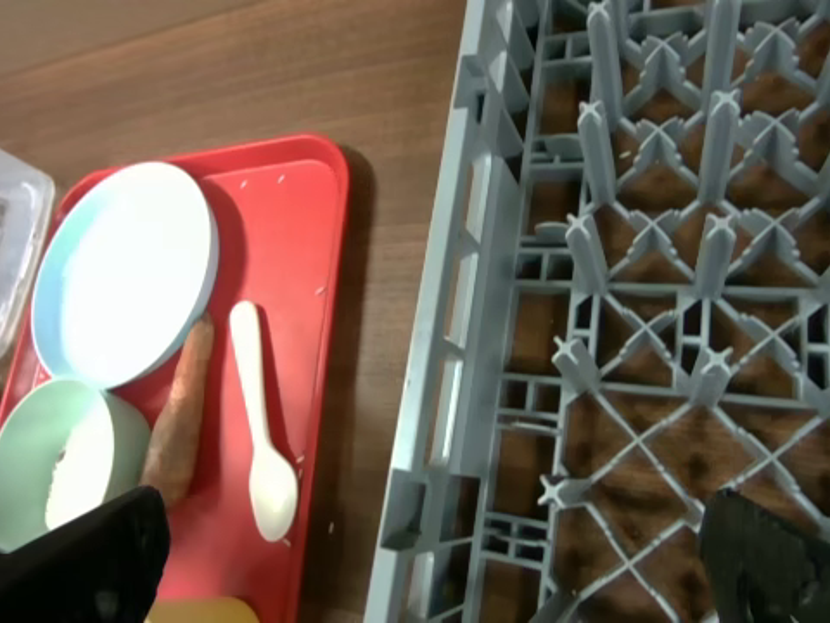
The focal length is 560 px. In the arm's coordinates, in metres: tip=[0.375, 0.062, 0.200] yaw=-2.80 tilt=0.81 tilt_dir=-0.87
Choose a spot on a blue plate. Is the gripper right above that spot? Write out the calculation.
Blue plate: pixel (128, 269)
Where the gripper would land: (561, 504)
Error right in the picture ≈ -0.336 m
Error up in the picture ≈ 0.171 m
Picture right, in the arm's axes = (cos(yaw), sin(yaw)) = (cos(-2.80), sin(-2.80)) = (-0.942, -0.335)
Picture up, in the arm's axes = (-sin(yaw), cos(yaw)) = (0.335, -0.942)
Move = error right · picture right + error up · picture up = -0.336 · (-0.942, -0.335) + 0.171 · (0.335, -0.942) = (0.374, -0.049) m
Target = tip + move = (0.375, 0.062) + (0.374, -0.049) = (0.749, 0.013) m
Length of the move = √(0.374² + (-0.049)²) = 0.377 m
Lined up (within 0.02 m)? 0.377 ≥ 0.02, so no
